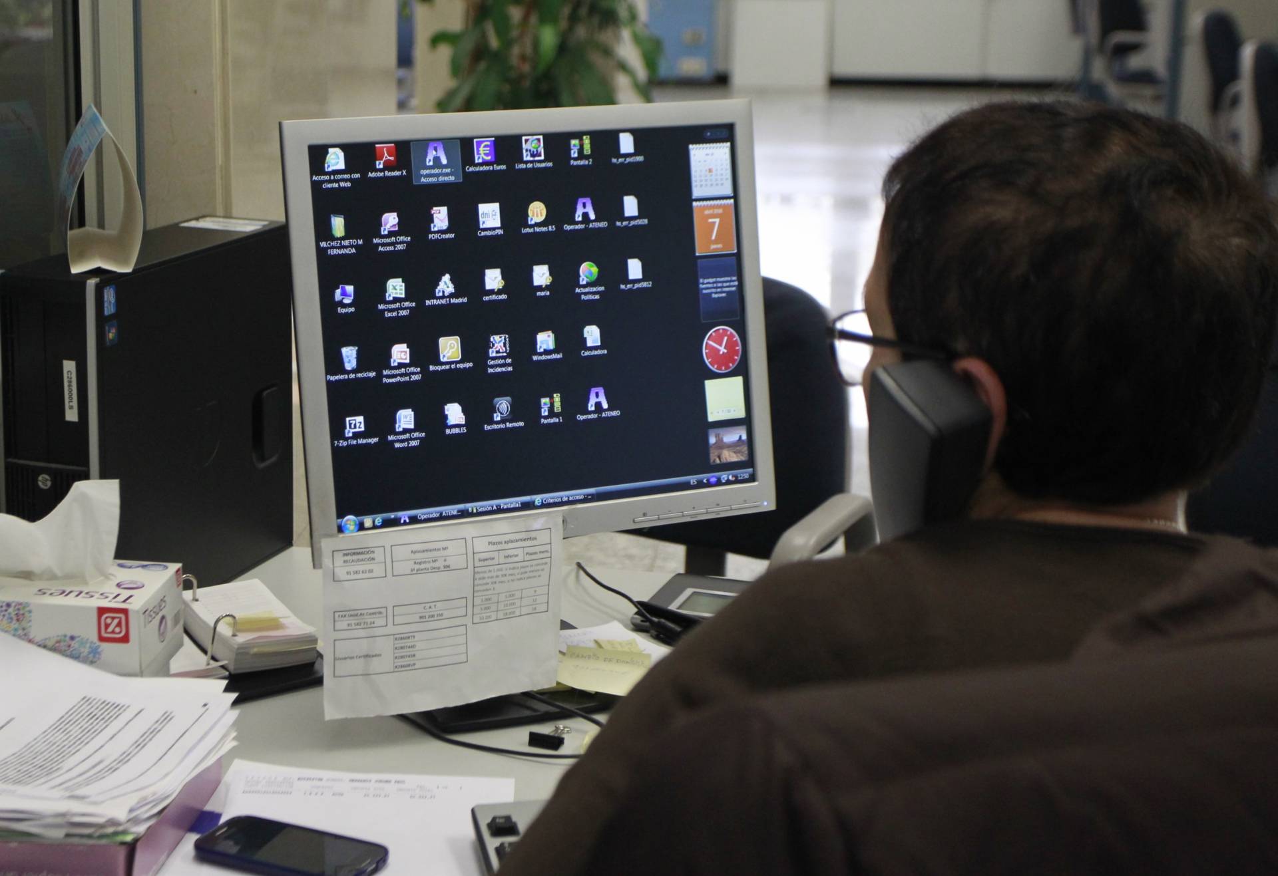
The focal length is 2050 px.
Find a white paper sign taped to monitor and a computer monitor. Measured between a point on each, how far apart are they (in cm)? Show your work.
White paper sign taped to monitor: at (440, 616), depth ≈ 160.4 cm
Computer monitor: at (529, 316), depth ≈ 166.2 cm
Offset across the image ≈ 24.7 cm
Depth offset = 166.2 - 160.4 = 5.8 cm
Distance = sqrt(offset across the image^2 + depth offset^2) = sqrt(24.7^2 + 5.8^2) = 25.4 cm
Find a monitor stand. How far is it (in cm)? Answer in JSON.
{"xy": [510, 710], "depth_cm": 166.4}
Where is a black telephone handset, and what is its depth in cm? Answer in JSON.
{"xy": [923, 445], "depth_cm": 120.8}
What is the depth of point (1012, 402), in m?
1.19
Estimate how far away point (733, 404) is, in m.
1.75
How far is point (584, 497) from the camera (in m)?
1.70
